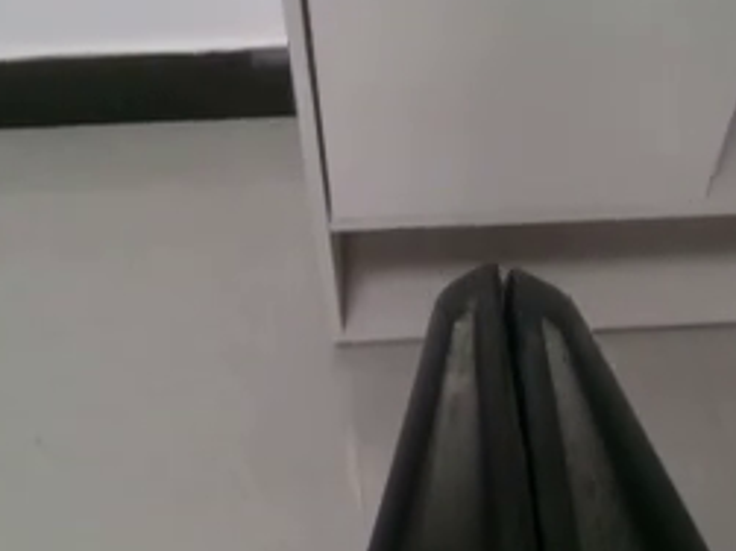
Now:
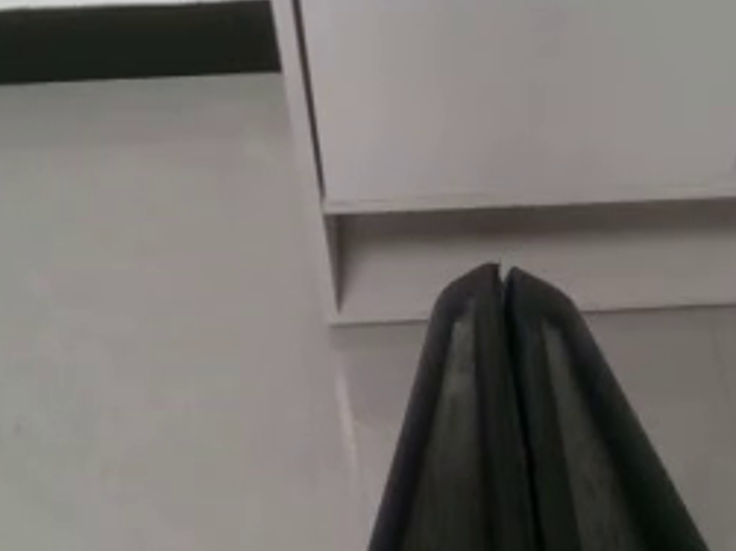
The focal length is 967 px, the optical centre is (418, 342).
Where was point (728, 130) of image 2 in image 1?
[701, 153]
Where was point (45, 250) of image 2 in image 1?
[66, 277]
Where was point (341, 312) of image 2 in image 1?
[345, 330]
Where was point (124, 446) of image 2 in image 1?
[139, 456]
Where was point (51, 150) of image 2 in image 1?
[73, 188]
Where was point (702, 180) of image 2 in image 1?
[679, 201]
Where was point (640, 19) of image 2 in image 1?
[615, 48]
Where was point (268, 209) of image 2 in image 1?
[276, 240]
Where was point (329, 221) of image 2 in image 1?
[335, 239]
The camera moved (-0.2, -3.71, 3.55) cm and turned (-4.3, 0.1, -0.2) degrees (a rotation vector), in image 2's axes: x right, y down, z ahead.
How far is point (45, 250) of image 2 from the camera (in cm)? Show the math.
In image 1: (66, 277)
Lens distortion: small
Without the rotation = (66, 277) rotated by (4.3, -0.1, 0.2) degrees = (62, 202)
Disparity in y = 202 - 250 = -48 px
Pixels from centre = 202 - 342 = -140 px
Depth = (focal length * move down - pixels from centre * move ahead) / disparity = (967 * (-3.71) - (-140) * 3.55) / (-48) = (-3587.57 - (-497)) / (-48) = -3090.57 / (-48) = 64.4 cm
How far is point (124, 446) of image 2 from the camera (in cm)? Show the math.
In image 1: (139, 456)
Lens distortion: small
Without the rotation = (139, 456) rotated by (4.3, -0.1, 0.2) degrees = (139, 382)
Disparity in y = 382 - 446 = -64 px
Pixels from centre = 382 - 342 = 40 px
Depth = (focal length * move down - pixels from centre * move ahead) / disparity = (967 * (-3.71) - 40 * 3.55) / (-64) = (-3587.57 - 142) / (-64) = -3729.57 / (-64) = 58.3 cm
